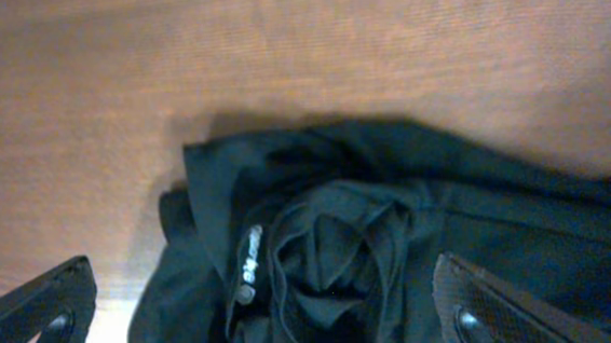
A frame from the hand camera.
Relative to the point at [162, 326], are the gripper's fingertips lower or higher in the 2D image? The gripper's fingertips are higher in the 2D image.
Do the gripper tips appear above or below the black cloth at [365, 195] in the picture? In the picture, the gripper tips are below the black cloth at [365, 195].
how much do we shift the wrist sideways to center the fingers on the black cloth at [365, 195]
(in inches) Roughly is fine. Something like 3 in to the right.
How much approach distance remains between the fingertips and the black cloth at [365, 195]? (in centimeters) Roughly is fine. 13 cm or so.
